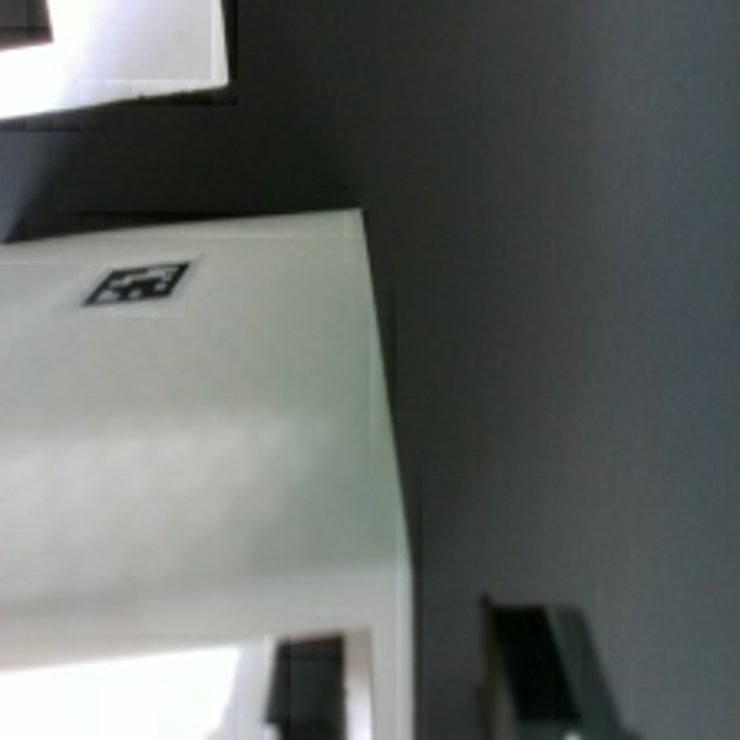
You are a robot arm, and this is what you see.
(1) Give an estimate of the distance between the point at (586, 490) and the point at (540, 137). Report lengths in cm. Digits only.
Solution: 7.7
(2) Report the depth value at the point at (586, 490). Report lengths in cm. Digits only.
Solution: 19.6
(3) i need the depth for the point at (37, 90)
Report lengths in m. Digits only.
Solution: 0.154
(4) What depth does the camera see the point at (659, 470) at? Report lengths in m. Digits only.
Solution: 0.196
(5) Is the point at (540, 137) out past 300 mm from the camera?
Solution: no
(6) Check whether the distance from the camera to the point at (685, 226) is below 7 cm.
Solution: no
